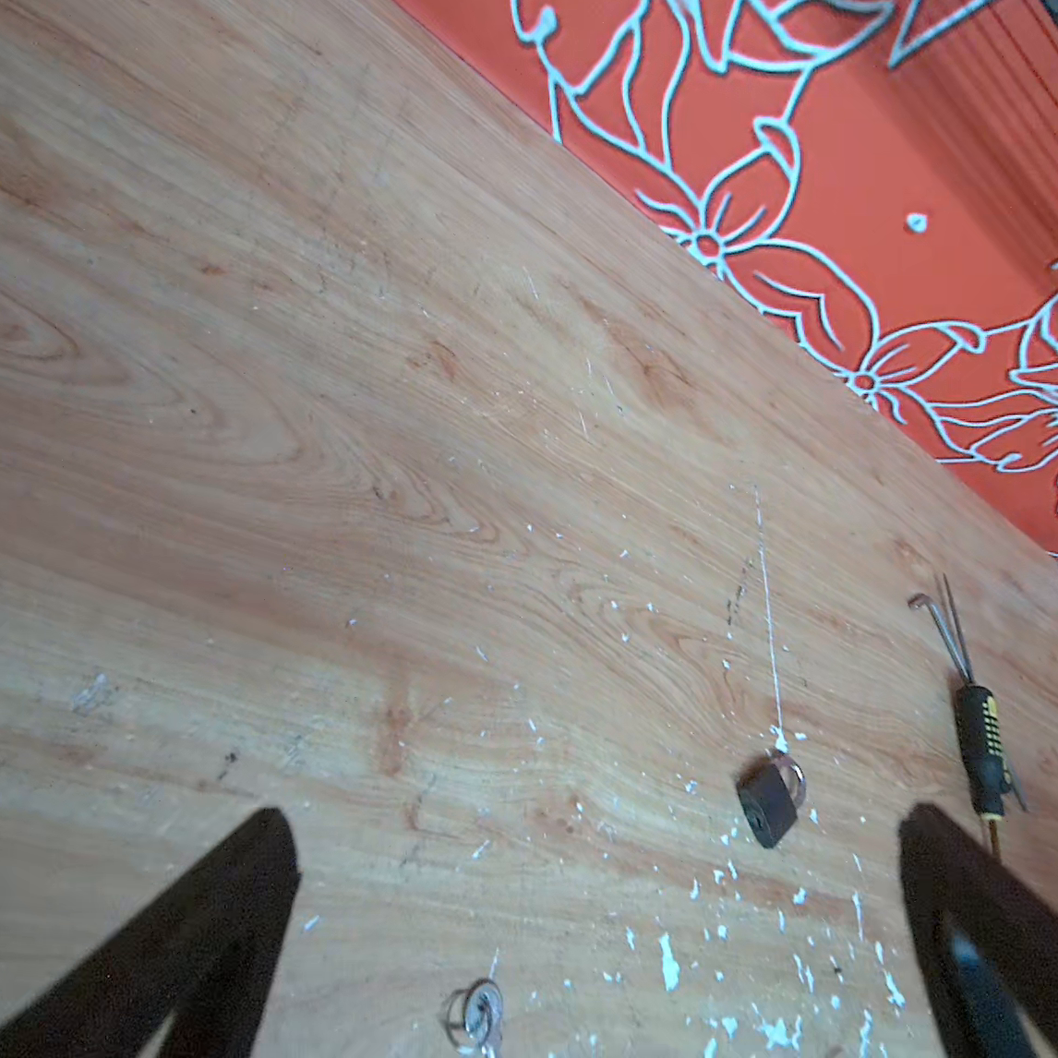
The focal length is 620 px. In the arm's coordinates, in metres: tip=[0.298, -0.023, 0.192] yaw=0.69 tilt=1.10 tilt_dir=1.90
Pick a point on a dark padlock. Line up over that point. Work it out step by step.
Dark padlock: pixel (772, 787)
Going straight down, the gripper lands at: (292, 857)
Gap right in the picture ≈ 0.248 m
Gap up in the picture ≈ 0.032 m
Picture right, in the arm's axes = (cos(yaw), sin(yaw)) = (cos(0.69), sin(0.69)) = (0.771, 0.637)
Picture up, in the arm's axes = (-sin(yaw), cos(yaw)) = (-0.637, 0.771)
Move = gap right × picture right + gap up × picture up = 0.248 × (0.771, 0.637) + 0.032 × (-0.637, 0.771) = (0.171, 0.183) m
Goal = tip + move = (0.298, -0.023) + (0.171, 0.183) = (0.469, 0.160) m
Length of the move = √(0.171² + 0.183²) = 0.250 m
Already lined up (within 0.02 m)? 0.250 ≥ 0.02, so no
